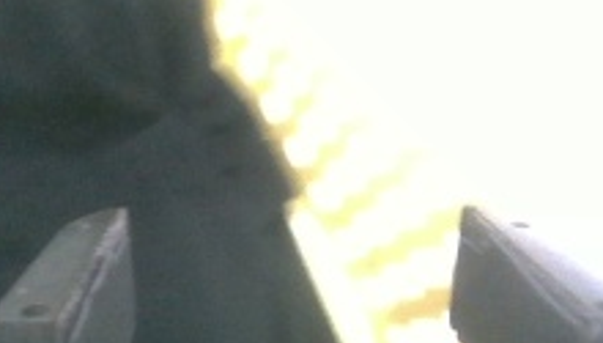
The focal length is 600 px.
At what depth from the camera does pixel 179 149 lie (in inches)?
7.62

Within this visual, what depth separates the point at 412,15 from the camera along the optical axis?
238 mm

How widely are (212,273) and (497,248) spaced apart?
108 mm

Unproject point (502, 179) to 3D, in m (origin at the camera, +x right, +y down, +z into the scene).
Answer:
(0.072, 0.003, 0.224)

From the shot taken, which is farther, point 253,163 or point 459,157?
point 459,157

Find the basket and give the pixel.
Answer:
(365, 242)

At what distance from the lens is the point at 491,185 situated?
22.2 cm

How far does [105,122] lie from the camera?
187mm

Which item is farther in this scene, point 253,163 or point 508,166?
point 508,166

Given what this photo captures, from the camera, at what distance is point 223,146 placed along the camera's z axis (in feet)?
0.646

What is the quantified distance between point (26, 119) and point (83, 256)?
0.368 ft

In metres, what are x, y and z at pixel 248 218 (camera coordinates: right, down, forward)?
(-0.018, 0.015, 0.191)

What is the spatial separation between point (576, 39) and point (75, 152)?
0.658 ft

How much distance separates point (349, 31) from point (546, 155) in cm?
8.6

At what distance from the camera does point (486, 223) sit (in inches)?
3.85

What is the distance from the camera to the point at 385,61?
0.745 feet

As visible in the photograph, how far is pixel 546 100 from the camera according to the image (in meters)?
0.241

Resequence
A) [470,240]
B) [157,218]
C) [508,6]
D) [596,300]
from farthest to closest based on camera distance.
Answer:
[508,6] → [157,218] → [470,240] → [596,300]
